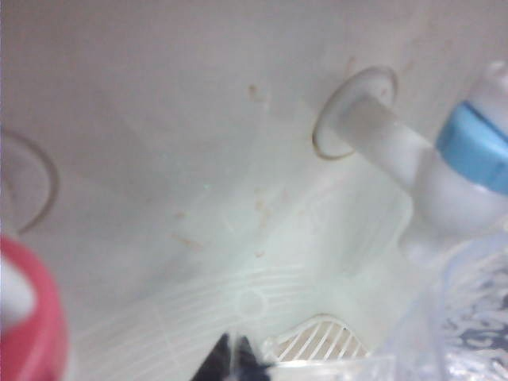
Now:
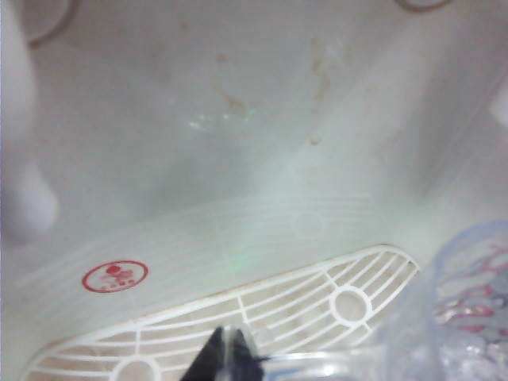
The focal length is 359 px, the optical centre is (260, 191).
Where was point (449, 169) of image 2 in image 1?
[367, 251]
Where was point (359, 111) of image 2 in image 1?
[294, 227]
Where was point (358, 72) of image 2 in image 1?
[292, 203]
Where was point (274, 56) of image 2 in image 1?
[225, 208]
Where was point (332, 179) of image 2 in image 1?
[274, 277]
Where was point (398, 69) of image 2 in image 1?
[321, 195]
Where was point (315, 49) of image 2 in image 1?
[258, 196]
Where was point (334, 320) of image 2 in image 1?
out of view
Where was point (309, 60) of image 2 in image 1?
[254, 204]
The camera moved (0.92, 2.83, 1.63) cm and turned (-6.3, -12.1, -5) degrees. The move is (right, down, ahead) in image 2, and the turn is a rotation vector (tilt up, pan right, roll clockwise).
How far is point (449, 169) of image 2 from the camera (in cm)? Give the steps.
Same point in image 1: (367, 251)
Lens distortion: small
With the camera's turn undone = (367, 251) rotated by (6.3, 12.1, 5) degrees = (450, 228)
Shift in y = 228 - 169 = 59 px
Pixels from centre = 228 - 191 = 37 px
Depth = (focal length × move down - pixels from centre × move ahead) / shift = (359 × 2.83 - 37 × 1.63) / 59 = (1015.97 - 60.31) / 59 = 955.66 / 59 = 16.2 cm
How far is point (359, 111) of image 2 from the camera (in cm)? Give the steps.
Same point in image 1: (294, 227)
Lens distortion: small
With the camera's turn undone = (294, 227) rotated by (6.3, 12.1, 5) degrees = (371, 194)
Shift in y = 194 - 111 = 83 px
Pixels from centre = 194 - 191 = 3 px
Depth = (focal length × move down - pixels from centre × move ahead) / shift = (359 × 2.83 - 3 × 1.63) / 83 = (1015.97 - 4.89) / 83 = 1011.08 / 83 = 12.2 cm
